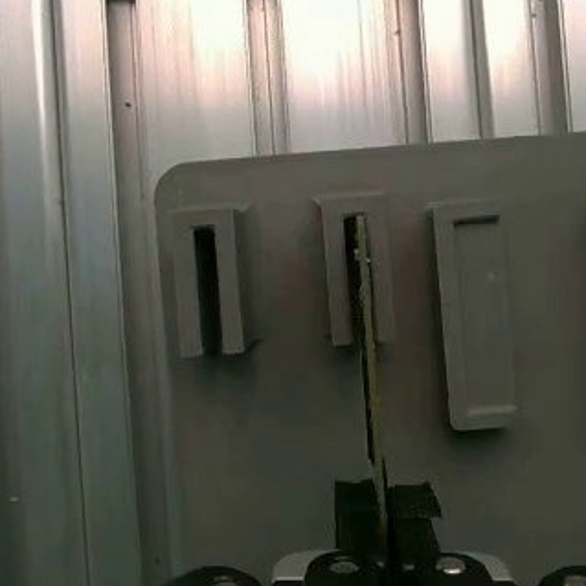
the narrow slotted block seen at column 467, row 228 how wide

That'd be about 18 mm.

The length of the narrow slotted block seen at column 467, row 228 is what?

I make the narrow slotted block seen at column 467, row 228 about 58 mm.

